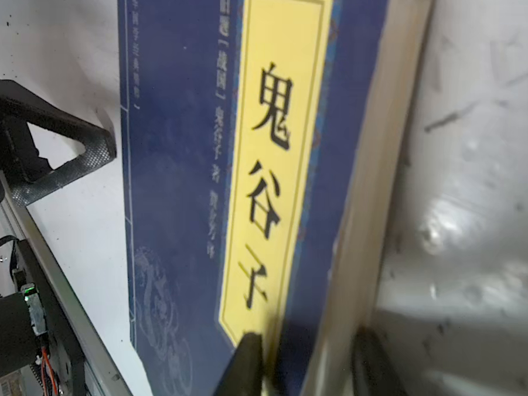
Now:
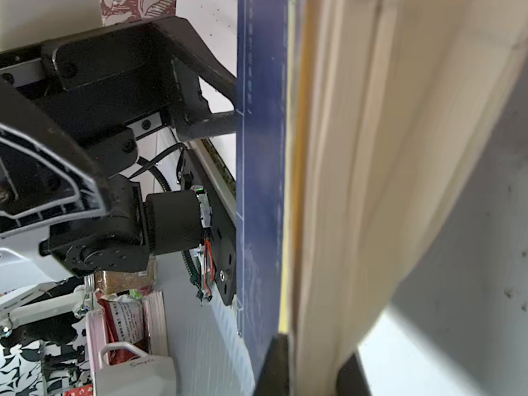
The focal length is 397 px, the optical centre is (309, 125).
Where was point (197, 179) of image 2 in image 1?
[29, 276]
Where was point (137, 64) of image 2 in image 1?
moved
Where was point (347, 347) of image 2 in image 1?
moved
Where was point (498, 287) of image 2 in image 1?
hidden
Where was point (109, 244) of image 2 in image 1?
out of view
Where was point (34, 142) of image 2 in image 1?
moved
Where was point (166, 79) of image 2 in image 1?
moved
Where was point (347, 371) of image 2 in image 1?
on the gripper
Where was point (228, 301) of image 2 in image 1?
out of view
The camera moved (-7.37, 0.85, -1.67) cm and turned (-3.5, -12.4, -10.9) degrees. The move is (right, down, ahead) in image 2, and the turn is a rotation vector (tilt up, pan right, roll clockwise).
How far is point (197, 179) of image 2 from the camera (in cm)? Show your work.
Match in image 1: (29, 276)
Lens distortion: small, but non-square pixels can throw off triangulation
Depth ≈ 46.6 cm
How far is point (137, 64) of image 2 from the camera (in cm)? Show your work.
Match in image 1: it moved, so can't triangulate
Depth ≈ 21.3 cm
